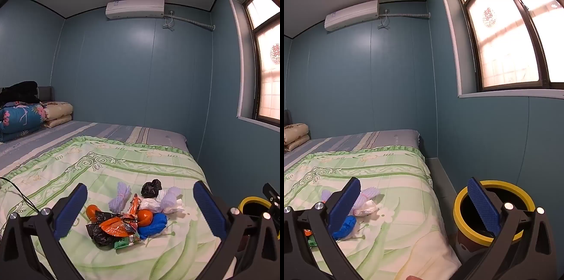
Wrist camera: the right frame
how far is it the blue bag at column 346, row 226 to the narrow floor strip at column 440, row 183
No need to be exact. 1.2 meters.
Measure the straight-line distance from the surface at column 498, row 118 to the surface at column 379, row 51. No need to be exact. 1.7 meters.
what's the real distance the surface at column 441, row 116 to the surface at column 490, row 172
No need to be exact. 1.1 meters.
